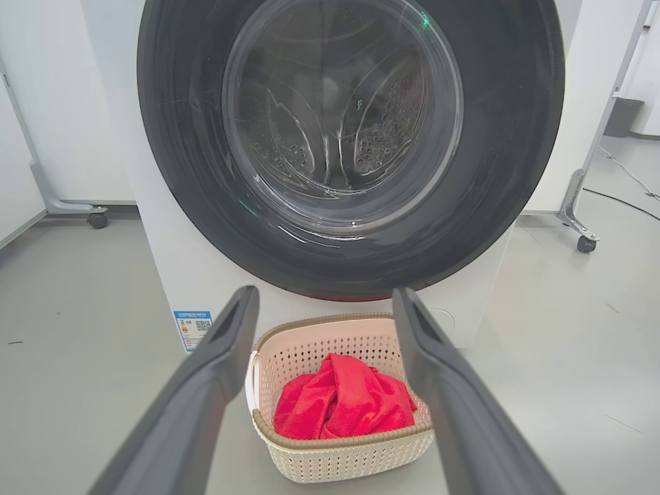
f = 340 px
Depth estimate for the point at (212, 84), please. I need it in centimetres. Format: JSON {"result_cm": 40}
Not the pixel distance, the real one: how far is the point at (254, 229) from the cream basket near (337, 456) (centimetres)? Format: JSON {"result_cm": 29}
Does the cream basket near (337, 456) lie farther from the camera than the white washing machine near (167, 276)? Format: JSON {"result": false}
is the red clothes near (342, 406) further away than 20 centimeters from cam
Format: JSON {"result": true}
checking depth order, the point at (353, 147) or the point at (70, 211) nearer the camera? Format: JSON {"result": "point at (353, 147)"}
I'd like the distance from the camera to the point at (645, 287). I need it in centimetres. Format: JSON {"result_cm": 90}
